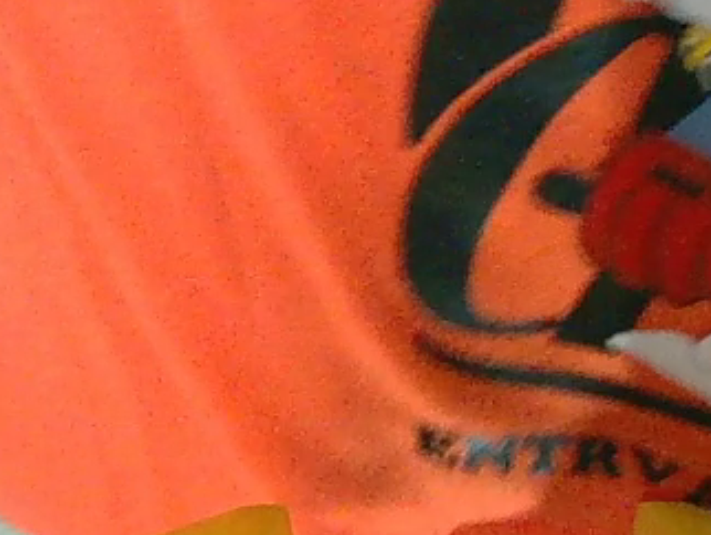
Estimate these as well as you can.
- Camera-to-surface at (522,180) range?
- 3.3 in
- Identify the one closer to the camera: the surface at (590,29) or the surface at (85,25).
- the surface at (590,29)
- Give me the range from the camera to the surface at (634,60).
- 2.9 in
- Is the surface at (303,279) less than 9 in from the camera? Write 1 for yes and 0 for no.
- 1
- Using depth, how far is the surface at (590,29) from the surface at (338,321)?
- 1.8 in
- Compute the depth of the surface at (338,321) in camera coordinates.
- 4.0 in
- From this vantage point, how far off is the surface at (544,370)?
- 3.5 in
